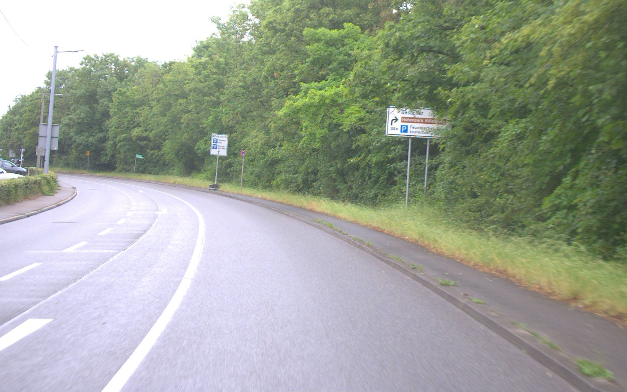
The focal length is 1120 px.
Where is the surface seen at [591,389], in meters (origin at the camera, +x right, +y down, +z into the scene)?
(1.97, 1.38, 7.86)

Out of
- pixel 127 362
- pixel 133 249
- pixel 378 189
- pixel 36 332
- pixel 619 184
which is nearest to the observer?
pixel 127 362

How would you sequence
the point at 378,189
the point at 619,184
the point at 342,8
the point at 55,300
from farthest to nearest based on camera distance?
the point at 342,8, the point at 378,189, the point at 619,184, the point at 55,300

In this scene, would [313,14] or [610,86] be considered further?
[313,14]

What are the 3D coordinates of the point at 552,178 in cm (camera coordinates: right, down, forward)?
(478, -27, 2224)

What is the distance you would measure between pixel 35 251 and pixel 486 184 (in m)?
12.2

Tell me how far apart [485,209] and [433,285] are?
1477cm

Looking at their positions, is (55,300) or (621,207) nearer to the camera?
(55,300)

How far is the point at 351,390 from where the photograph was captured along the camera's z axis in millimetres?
8018

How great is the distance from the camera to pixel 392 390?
807cm

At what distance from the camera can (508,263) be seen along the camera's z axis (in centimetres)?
1683

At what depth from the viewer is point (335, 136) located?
47.1 meters

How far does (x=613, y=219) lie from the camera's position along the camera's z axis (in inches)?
696

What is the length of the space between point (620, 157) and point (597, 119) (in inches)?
28.2

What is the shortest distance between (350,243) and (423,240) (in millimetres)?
1629

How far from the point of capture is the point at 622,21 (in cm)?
1460

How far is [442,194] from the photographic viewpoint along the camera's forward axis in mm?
34154

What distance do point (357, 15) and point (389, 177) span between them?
34.4 feet

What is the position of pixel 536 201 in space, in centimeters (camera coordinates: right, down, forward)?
(481, 20, 2391)

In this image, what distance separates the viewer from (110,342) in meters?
10.3

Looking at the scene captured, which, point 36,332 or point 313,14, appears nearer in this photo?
point 36,332

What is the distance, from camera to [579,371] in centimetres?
841

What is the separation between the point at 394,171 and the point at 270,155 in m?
35.3
